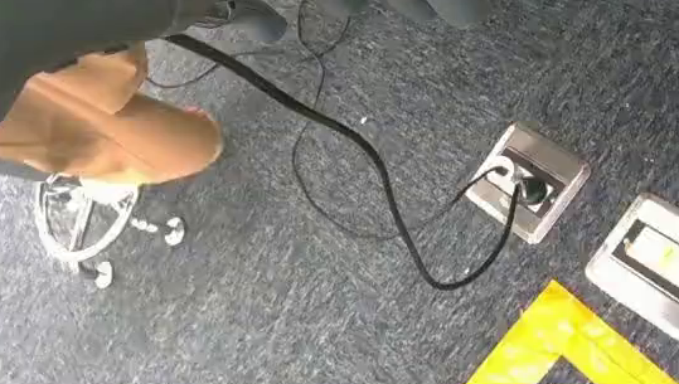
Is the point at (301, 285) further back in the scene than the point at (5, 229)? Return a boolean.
false

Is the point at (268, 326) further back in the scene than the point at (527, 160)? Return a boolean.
true

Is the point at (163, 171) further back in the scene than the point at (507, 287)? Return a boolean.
true

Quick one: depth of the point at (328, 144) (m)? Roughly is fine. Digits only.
0.88

